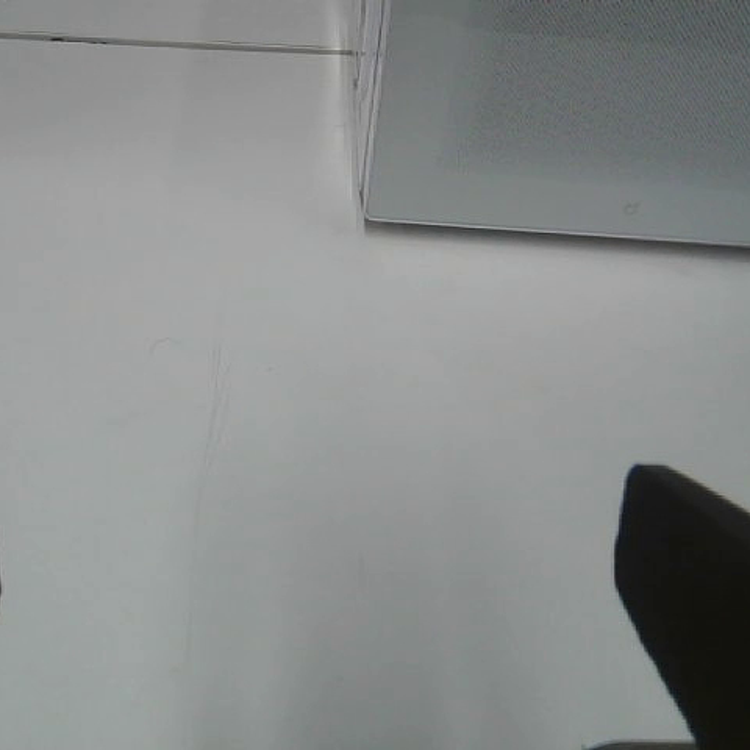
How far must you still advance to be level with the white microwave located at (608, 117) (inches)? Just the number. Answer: 14.5
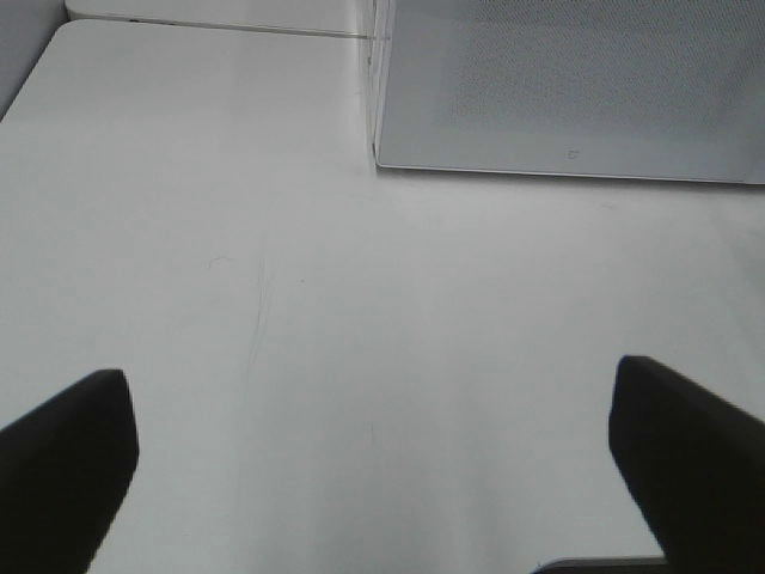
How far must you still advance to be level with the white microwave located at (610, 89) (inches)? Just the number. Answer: 15.4
